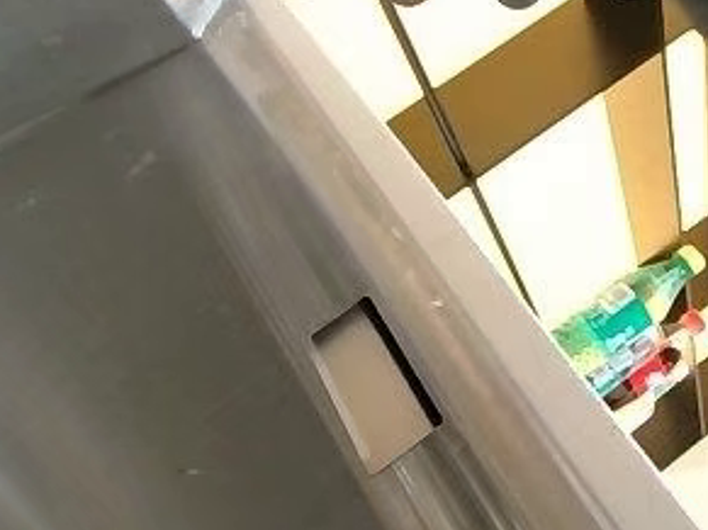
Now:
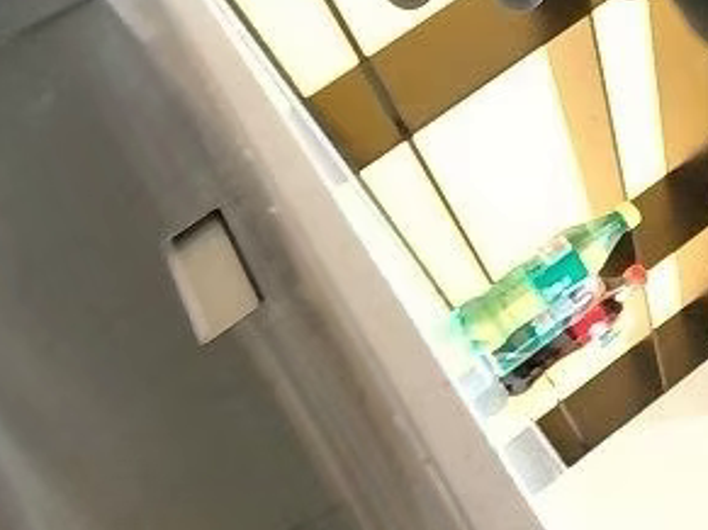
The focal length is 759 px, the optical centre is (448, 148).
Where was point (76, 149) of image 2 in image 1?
[184, 220]
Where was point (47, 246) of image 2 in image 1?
[158, 339]
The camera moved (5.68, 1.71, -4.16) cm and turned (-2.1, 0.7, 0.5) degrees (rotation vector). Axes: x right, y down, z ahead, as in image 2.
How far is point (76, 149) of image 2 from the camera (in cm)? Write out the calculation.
In image 1: (184, 220)
Lens distortion: small
With the camera's turn undone = (184, 220) rotated by (2.1, -0.7, -0.5) degrees = (175, 195)
Parallax in x = 175 - 76 = 99 px
Pixels from centre = 175 - 448 = -273 px
Depth = (focal length * move right - pixels from centre * move ahead) / parallax = (759 * 5.68 - (-273) * (-4.16)) / 99 = (4311.12 - 1135.68) / 99 = 3175.44 / 99 = 32.1 cm
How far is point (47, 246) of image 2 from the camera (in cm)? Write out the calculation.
In image 1: (158, 339)
Lens distortion: small
With the camera's turn undone = (158, 339) rotated by (2.1, -0.7, -0.5) degrees = (151, 313)
Parallax in x = 151 - 47 = 104 px
Pixels from centre = 151 - 448 = -297 px
Depth = (focal length * move right - pixels from centre * move ahead) / parallax = (759 * 5.68 - (-297) * (-4.16)) / 104 = (4311.12 - 1235.52) / 104 = 3075.6 / 104 = 29.6 cm
